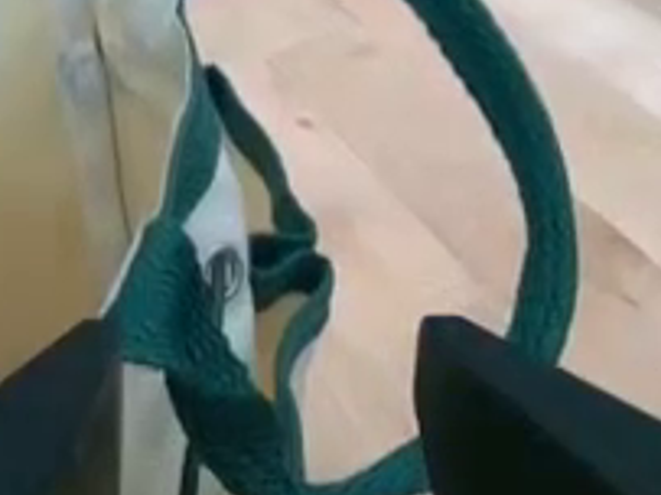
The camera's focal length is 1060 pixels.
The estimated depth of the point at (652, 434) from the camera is 0.08m.
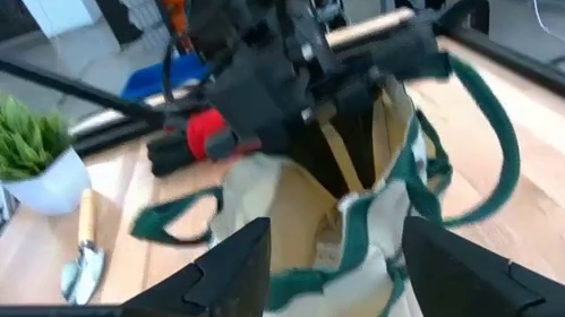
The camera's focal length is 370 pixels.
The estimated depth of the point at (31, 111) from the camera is 0.45m.
